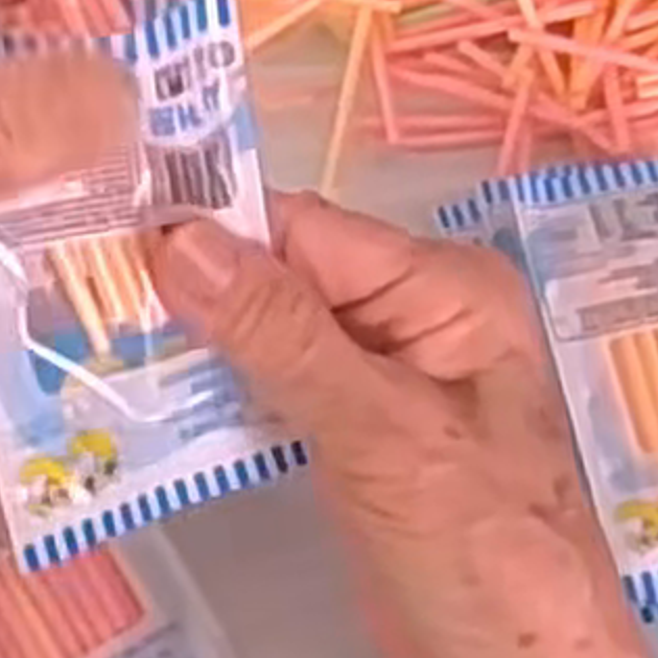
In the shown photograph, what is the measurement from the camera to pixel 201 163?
302mm

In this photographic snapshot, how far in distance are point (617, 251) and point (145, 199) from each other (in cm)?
13.4

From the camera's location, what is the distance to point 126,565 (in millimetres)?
391

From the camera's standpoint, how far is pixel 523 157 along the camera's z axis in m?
0.438

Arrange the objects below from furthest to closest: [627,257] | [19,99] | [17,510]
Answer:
1. [627,257]
2. [17,510]
3. [19,99]

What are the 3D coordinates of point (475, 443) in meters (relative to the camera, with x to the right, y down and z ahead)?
(0.027, 0.021, 0.305)

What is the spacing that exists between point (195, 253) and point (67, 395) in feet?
0.125

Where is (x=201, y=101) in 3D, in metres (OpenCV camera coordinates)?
(-0.023, -0.042, 0.298)

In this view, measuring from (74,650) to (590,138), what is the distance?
7.45 inches

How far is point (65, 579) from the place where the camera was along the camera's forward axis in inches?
15.33

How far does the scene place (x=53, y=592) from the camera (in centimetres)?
38.8

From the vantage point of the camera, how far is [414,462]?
300 mm

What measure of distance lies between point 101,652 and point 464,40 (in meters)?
0.192

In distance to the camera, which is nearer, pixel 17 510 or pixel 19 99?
pixel 19 99

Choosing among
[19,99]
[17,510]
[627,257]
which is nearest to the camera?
[19,99]

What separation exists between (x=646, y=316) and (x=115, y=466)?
0.137m

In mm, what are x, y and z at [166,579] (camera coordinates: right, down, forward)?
(-39, 59, 392)

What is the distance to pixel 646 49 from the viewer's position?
1.489ft

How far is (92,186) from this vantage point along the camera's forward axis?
0.305 meters

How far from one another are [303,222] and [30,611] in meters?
0.127

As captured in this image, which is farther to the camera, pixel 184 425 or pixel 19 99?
pixel 184 425

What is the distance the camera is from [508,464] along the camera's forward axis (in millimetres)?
308
